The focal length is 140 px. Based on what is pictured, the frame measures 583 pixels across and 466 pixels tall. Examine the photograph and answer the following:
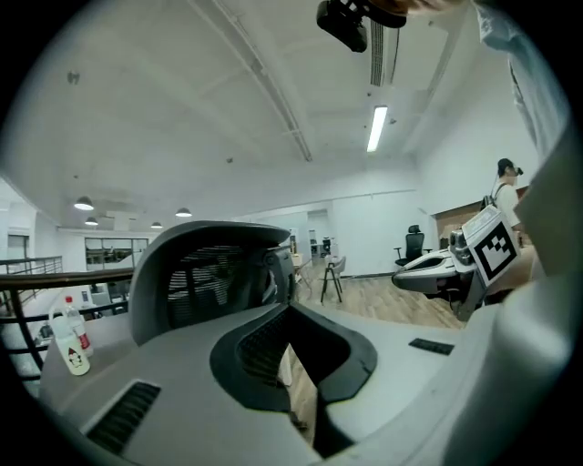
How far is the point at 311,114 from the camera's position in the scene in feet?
6.922

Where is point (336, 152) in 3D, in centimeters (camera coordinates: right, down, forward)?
(123.9, -219.1, 331.6)

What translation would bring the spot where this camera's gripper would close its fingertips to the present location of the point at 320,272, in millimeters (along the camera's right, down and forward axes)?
(900, 1195, 4014)

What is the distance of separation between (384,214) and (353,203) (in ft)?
2.677

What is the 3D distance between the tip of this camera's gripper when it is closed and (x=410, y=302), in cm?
252.0

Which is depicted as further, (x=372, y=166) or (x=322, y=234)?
(x=322, y=234)

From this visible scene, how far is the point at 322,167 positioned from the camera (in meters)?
3.465

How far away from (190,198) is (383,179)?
6048mm

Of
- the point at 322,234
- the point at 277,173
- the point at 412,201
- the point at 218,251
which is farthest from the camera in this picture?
the point at 322,234

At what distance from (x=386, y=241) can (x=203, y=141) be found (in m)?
4.869

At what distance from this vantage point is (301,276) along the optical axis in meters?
3.627

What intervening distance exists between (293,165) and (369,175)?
208.5 cm

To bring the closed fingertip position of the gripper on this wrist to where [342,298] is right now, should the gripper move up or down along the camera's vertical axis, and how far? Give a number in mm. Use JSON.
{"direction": "down", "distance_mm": 1134}

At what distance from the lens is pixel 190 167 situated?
3128mm

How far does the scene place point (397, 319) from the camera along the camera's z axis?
129.1cm

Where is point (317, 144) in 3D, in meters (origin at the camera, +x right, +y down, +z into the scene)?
(0.649, -2.183, 2.997)

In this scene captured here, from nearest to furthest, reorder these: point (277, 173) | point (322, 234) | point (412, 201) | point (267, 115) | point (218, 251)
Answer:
1. point (218, 251)
2. point (267, 115)
3. point (412, 201)
4. point (277, 173)
5. point (322, 234)

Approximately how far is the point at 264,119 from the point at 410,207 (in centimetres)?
381.2

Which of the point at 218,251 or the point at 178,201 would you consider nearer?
the point at 218,251

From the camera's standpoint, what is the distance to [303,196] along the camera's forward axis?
3644mm

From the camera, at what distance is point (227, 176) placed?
4.085 m

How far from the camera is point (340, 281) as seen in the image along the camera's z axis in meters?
3.143

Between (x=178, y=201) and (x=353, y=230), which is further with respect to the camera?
(x=178, y=201)

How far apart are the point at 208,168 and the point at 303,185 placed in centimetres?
284.2

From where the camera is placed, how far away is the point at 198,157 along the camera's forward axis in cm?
284.3

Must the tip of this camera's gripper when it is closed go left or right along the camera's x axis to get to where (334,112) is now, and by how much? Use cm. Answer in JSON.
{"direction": "right", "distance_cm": 81.5}

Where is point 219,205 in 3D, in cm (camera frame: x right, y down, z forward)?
(-229.4, -89.0, 409.2)
